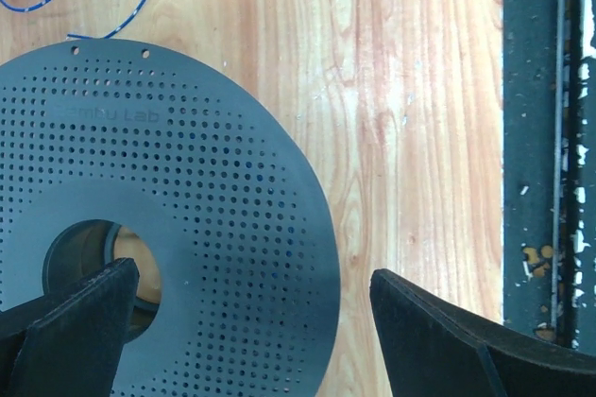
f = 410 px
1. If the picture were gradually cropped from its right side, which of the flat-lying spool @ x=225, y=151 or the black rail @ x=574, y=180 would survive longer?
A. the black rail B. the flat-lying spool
B
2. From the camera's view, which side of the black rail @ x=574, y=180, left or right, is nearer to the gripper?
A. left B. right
A
